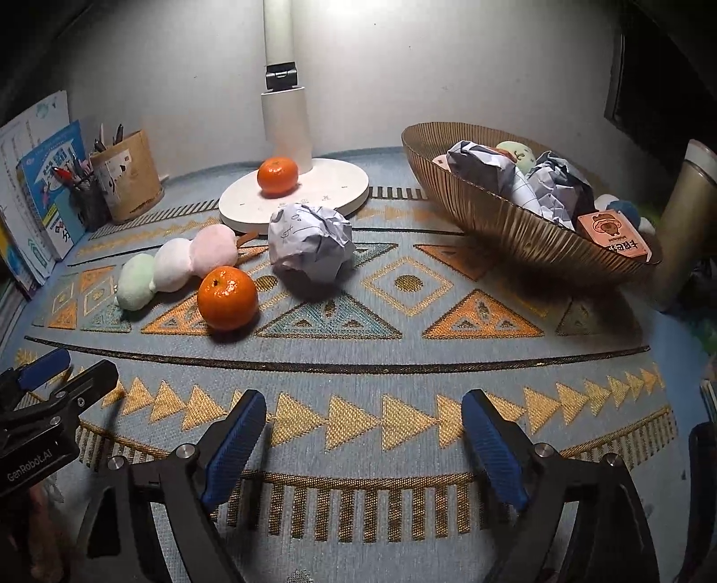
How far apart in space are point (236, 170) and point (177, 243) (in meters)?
0.214

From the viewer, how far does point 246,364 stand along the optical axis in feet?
0.479

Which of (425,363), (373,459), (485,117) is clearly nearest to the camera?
(373,459)

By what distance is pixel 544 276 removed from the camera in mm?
195

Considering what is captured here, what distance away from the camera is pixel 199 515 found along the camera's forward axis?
4.6 cm

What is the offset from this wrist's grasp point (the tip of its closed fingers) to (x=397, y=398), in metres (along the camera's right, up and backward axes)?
(0.017, -0.004, -0.005)

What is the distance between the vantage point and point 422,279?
188 millimetres

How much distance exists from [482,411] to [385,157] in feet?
1.087

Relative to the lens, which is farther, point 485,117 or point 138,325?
point 485,117

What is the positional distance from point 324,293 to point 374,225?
9.0 cm

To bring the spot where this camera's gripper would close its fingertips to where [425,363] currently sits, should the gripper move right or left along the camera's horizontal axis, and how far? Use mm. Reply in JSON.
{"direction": "right", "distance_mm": 33}

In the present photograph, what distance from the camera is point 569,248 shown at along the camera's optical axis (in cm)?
11.9

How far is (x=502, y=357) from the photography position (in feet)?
0.488

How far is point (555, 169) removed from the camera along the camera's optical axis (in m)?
0.153

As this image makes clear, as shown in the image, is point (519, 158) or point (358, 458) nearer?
point (358, 458)

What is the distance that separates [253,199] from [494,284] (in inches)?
8.92

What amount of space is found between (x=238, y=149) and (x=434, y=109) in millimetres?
265

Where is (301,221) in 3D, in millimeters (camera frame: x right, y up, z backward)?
(-34, 55, -148)

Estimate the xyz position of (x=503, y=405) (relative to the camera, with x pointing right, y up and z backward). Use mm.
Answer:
(76, -47, -130)

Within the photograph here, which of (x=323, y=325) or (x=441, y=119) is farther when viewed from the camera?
(x=441, y=119)

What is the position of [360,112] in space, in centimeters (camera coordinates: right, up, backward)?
(-0.3, 25.5, -27.4)

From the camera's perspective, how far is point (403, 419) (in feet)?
0.419

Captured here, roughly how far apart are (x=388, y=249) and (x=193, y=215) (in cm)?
22.9

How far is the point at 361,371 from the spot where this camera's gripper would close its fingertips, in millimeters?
17

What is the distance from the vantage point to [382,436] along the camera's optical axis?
0.402 ft

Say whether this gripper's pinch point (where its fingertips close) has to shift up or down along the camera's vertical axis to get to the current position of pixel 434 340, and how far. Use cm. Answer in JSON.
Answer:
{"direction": "up", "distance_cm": 2.4}

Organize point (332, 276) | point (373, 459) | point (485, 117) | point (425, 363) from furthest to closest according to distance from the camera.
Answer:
point (485, 117) > point (332, 276) > point (425, 363) > point (373, 459)
